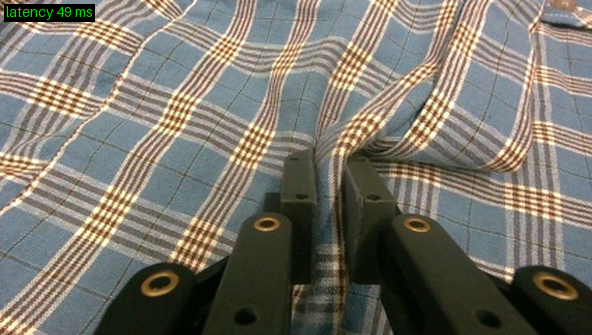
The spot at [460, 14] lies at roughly 15.3 cm from the camera.
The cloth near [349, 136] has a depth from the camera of 10.5 cm.
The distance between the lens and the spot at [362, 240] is 7.8 cm.
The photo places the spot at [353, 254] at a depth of 8.1 cm.
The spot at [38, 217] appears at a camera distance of 12.0 cm.
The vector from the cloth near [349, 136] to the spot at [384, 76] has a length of 6.1 cm.
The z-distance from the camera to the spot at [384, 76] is 14.9 cm.
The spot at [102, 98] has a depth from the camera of 16.8 cm.
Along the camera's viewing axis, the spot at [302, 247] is 8.0 cm out.
